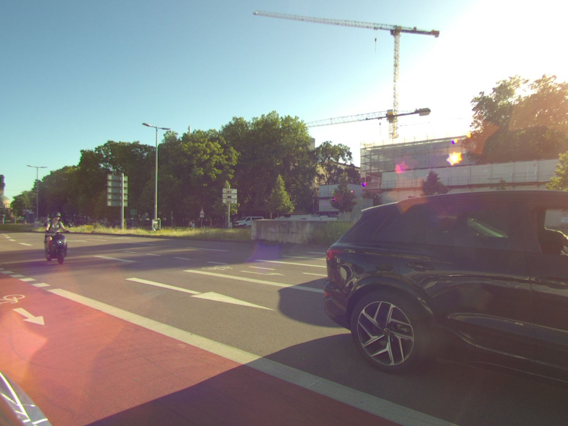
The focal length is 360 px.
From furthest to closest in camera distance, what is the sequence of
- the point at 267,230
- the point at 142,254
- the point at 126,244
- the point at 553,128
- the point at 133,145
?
the point at 133,145 → the point at 553,128 → the point at 126,244 → the point at 267,230 → the point at 142,254

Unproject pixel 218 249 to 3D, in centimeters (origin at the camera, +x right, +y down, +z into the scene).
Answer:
(-294, 159, 1626)

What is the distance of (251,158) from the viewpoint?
257ft

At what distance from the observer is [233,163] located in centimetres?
6551

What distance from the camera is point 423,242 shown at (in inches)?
124

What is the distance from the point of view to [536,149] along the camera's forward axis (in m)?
46.5

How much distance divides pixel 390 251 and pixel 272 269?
6751 mm

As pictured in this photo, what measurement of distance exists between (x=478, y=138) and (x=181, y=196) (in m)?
50.2

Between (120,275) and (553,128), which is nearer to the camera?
(120,275)

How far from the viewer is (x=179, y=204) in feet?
234

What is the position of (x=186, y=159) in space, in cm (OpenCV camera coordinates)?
(-1743, -939, 6500)

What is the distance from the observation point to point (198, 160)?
217 ft

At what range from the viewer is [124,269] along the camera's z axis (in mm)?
10704

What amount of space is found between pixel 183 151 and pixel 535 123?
52.9 metres

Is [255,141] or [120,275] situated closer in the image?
[120,275]

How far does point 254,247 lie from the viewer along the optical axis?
16.8m

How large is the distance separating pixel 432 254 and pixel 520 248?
2.13 feet

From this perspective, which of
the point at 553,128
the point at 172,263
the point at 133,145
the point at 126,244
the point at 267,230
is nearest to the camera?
the point at 172,263

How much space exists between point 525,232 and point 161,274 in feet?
28.4

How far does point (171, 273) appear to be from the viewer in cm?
965

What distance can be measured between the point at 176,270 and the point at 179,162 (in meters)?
56.0

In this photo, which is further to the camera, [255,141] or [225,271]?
[255,141]

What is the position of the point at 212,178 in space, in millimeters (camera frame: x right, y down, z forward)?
(-12233, -5786, 61894)
